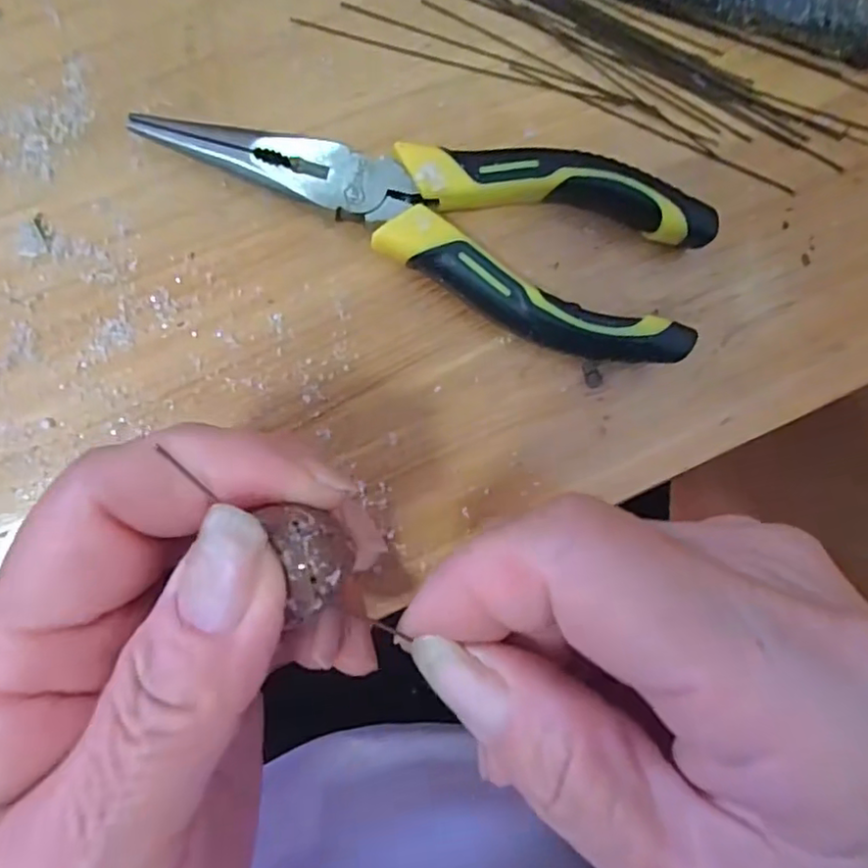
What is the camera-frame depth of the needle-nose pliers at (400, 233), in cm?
17.3
